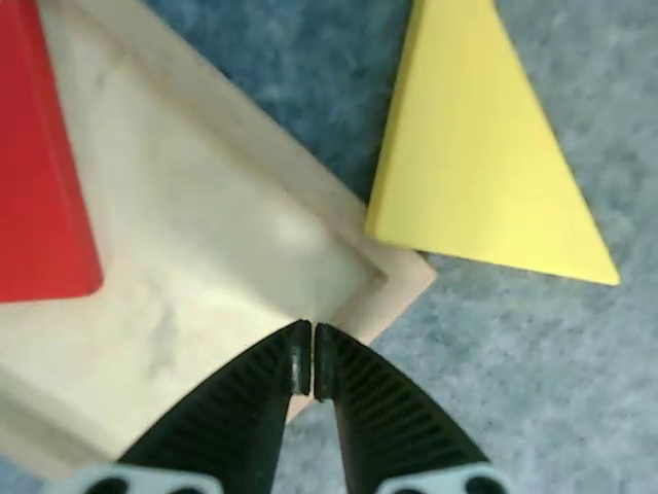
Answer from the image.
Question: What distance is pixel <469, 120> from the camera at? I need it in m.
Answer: 0.106 metres

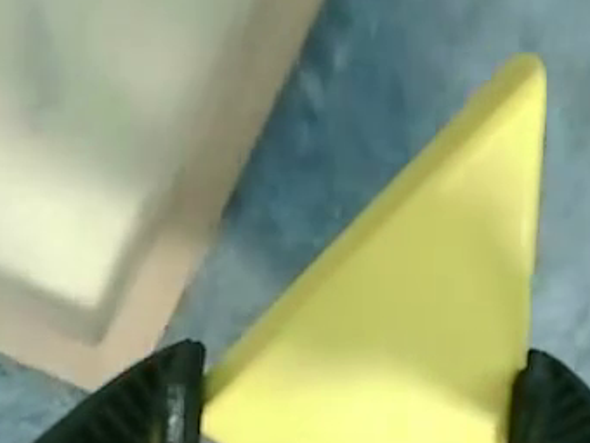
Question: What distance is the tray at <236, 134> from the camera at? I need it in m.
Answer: 0.139 metres

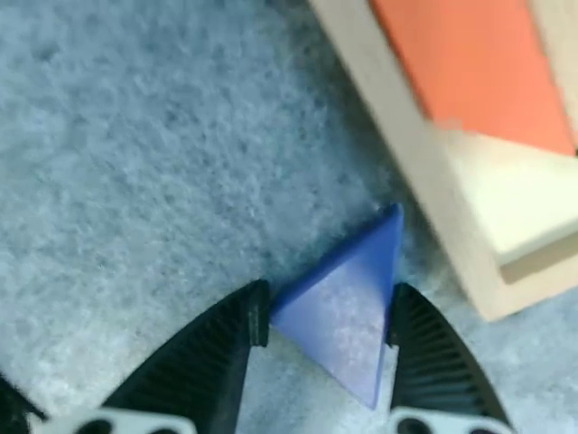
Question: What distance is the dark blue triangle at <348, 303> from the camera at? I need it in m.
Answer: 0.106 metres

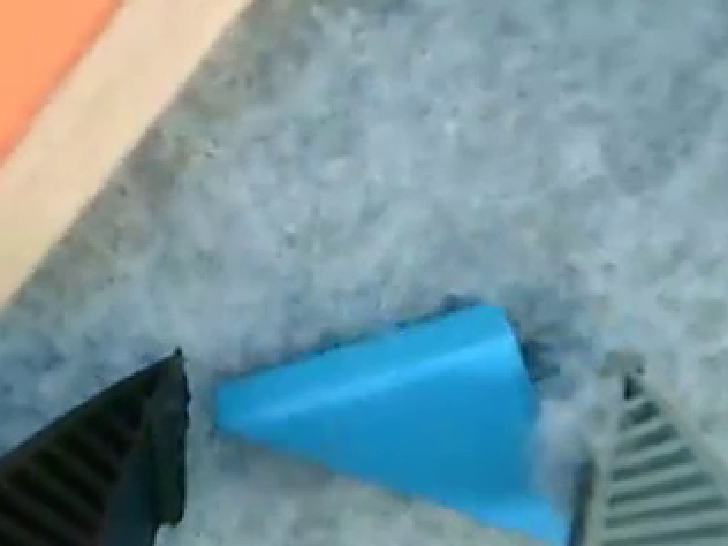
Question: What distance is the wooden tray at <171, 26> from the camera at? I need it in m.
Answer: 0.092 metres

